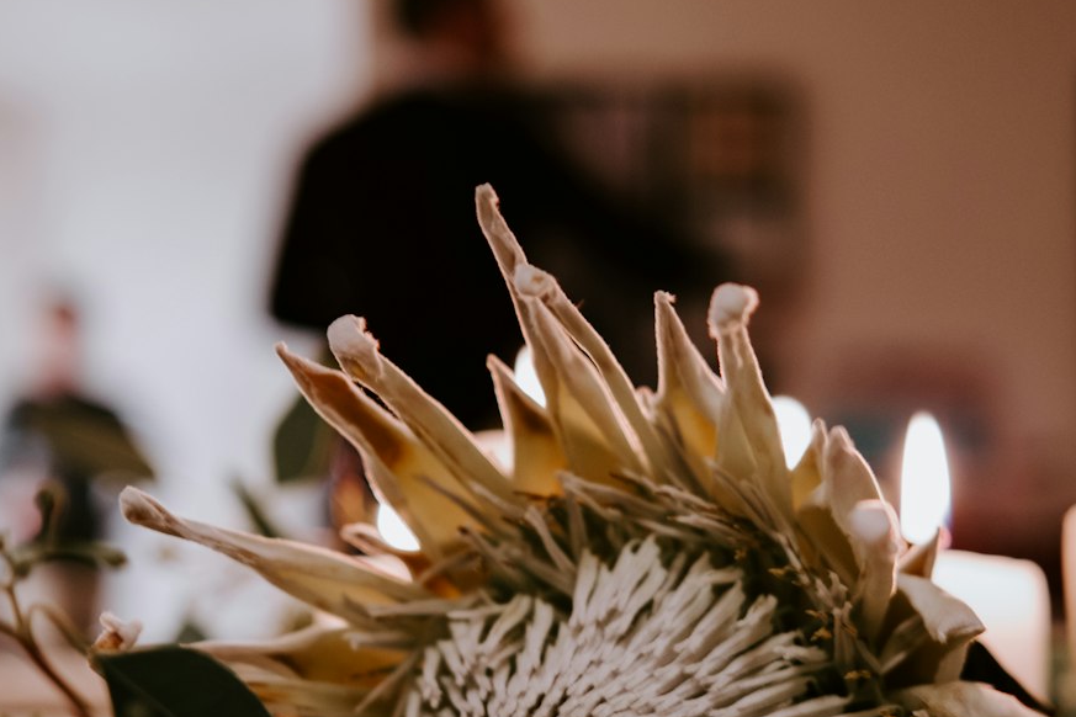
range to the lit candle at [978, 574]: 511 millimetres.
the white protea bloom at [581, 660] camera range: 378 millimetres.
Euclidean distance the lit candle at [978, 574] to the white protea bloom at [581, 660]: 165 millimetres.
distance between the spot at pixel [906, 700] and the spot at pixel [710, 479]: 57 millimetres.
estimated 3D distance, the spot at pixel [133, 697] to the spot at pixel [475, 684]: 71 millimetres.
